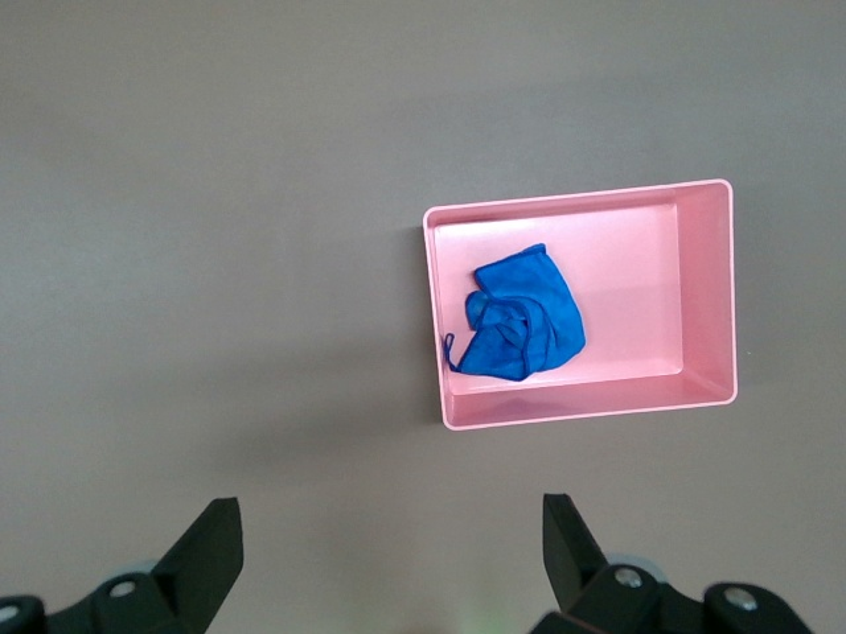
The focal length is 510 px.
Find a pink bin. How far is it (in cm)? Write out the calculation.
Pixel: (644, 256)
Opposite edges: (434, 319), (733, 291)
Size in pixels = sqrt((733 - 434)^2 + (319 - 291)^2) = 300 px
Real size: about 33.5 cm
Distance from the camera = focal length * real size / size in pixels = 510 * 33.5 / 300 = 57.0 cm
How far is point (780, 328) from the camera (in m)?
0.641
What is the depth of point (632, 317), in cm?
64.2
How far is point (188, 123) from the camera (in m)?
0.618
